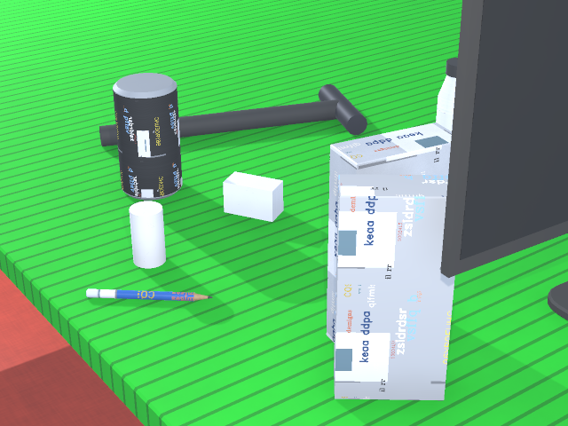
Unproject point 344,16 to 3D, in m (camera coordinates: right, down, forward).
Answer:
(0.101, -0.326, 1.658)

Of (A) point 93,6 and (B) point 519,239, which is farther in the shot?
(A) point 93,6

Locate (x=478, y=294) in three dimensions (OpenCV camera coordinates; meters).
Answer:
(0.175, 0.073, 0.898)

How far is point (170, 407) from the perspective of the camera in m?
0.757

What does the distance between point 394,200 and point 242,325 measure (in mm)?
229

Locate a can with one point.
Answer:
(148, 135)

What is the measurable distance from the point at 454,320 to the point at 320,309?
0.116m

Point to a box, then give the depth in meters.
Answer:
(391,288), 0.718 meters

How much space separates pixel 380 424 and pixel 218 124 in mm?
557

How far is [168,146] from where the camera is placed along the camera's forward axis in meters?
1.042

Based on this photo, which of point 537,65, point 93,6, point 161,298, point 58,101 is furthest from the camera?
point 93,6

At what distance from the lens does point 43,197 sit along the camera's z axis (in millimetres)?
1071

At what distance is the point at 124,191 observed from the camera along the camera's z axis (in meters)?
1.071

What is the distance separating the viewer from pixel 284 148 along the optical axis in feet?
3.880

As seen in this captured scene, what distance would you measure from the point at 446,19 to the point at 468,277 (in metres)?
0.818

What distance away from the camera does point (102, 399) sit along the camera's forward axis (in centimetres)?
183.1

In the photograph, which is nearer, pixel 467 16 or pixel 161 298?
pixel 467 16

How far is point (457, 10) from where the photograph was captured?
1.687 meters

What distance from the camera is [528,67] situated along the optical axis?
627mm
